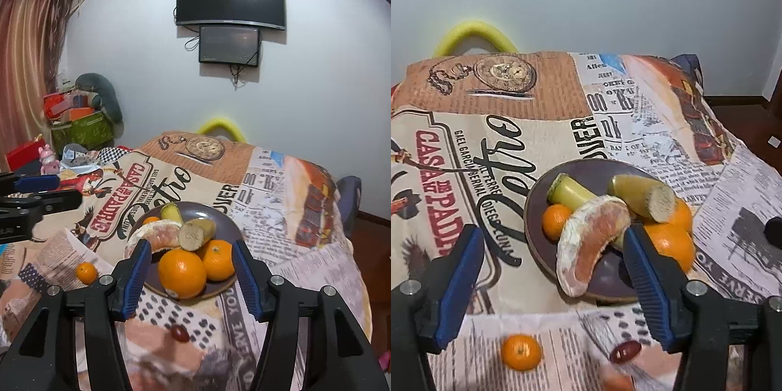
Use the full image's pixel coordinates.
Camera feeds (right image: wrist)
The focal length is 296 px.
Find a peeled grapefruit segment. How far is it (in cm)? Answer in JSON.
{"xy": [593, 239], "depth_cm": 26.3}
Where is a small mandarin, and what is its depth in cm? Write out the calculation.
Position in the image: (557, 221)
Edge pixels: (546, 236), (561, 204)
Size in the image = sqrt((561 - 546)**2 + (236 - 204)**2) = 35 px
Physical size ~ 3.6 cm
Depth = focal length * physical size / size in the image = 296 * 3.6 / 35 = 30.4 cm
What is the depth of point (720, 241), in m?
0.318
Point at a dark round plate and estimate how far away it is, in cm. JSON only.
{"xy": [538, 191], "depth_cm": 33.4}
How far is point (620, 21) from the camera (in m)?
1.326
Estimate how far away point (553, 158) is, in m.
0.431
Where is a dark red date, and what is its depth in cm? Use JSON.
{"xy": [625, 352], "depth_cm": 20.4}
